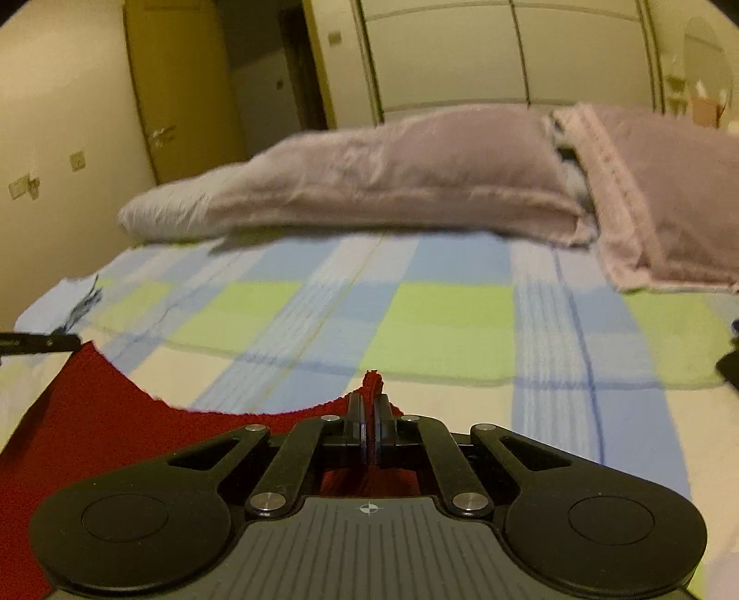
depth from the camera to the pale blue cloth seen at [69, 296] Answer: 57.5 centimetres
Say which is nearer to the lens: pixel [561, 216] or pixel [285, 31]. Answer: pixel [561, 216]
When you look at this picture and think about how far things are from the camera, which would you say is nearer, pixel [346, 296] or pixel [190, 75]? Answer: pixel [346, 296]
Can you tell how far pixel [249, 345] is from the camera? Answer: 38.2 centimetres
